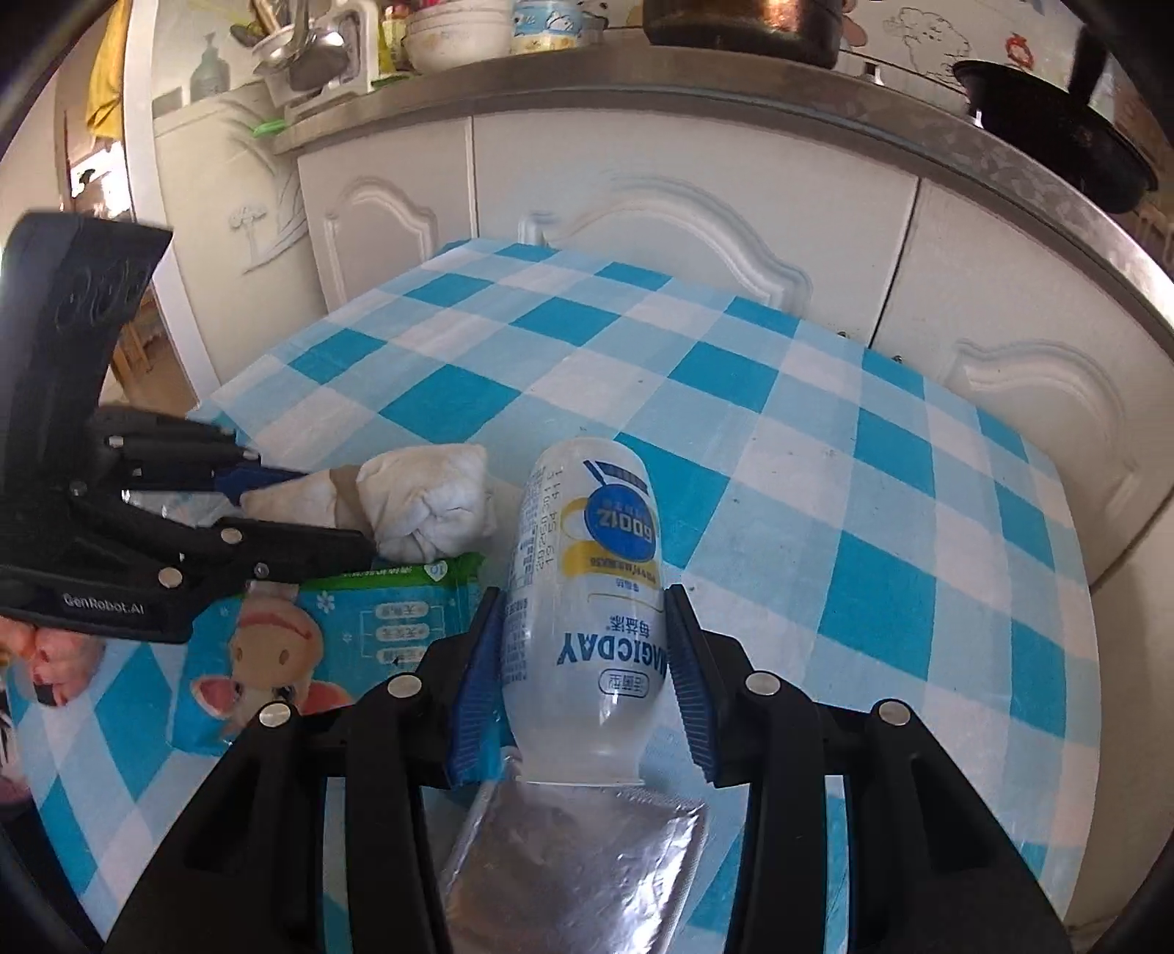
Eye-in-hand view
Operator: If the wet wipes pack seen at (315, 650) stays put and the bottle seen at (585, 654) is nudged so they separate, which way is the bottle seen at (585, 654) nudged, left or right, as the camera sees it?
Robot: right
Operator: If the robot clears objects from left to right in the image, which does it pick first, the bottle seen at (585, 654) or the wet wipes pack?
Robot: the wet wipes pack
